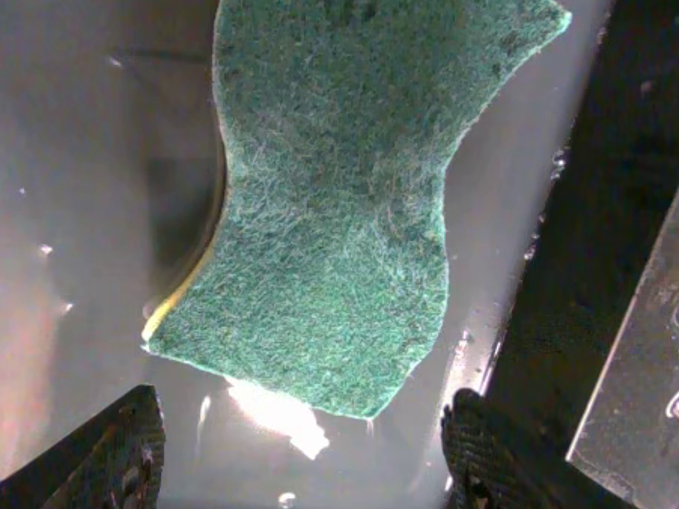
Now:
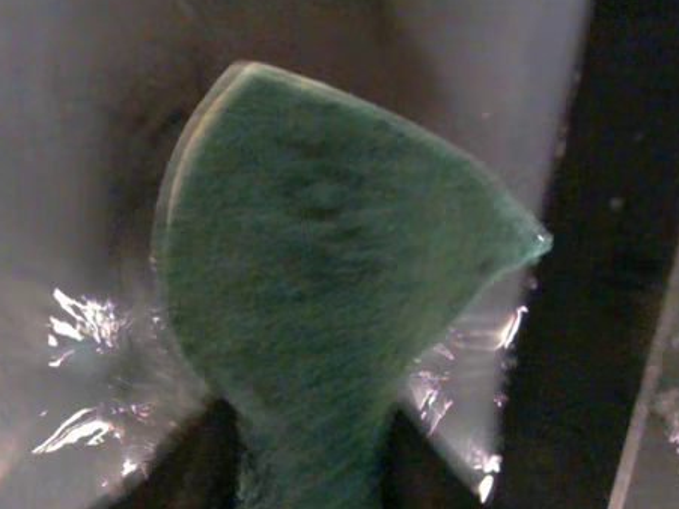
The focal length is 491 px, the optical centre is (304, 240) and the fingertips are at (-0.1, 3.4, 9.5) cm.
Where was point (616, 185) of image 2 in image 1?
[649, 69]
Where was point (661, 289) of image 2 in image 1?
out of view
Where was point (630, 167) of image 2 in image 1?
[665, 50]
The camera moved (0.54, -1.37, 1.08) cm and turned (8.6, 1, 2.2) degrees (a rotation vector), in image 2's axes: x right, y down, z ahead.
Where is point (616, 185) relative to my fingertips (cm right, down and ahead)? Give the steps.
Match in image 1: (649, 69)
Lens distortion: small
With the camera's turn undone = (649, 69) rotated by (-8.6, -1, -2.2) degrees = (618, 137)
Shift in y = 137 − 185 = -48 px
Pixels from centre = 137 − 240 = -103 px
Depth = (focal length × move down − pixels from centre × move ahead) / shift = (491 × (-1.37) − (-103) × 1.08) / (-48) = (-672.67 − (-111.24)) / (-48) = -561.43 / (-48) = 11.7 cm
Right of the camera = (x − centre x) × depth / focal length = (616 − 304) × 11.7 / 491 = 7.4 cm
Down from the camera = (y − centre y) × depth / focal length = (185 − 240) × 11.7 / 491 = -1.3 cm
Offset = (right, down, depth) − fingertips = (7.4, -1.3, 11.7) − (-0.1, 3.4, 9.5) = (7.5, -4.7, 2.2) cm
Between the fingers? no
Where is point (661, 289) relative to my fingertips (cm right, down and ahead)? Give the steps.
Match in image 1: out of view, so can't triangulate
Estimated depth ≈ 10.9 cm
Right of the camera = (x − centre x) × depth / focal length = (661 − 304) × 10.9 / 491 = 7.9 cm
Down from the camera = (y − centre y) × depth / focal length = (289 − 240) × 10.9 / 491 = 1.1 cm
Offset = (right, down, depth) − fingertips = (7.9, 1.1, 10.9) − (-0.1, 3.4, 9.5) = (8.0, -2.3, 1.4) cm
Between the fingers? no
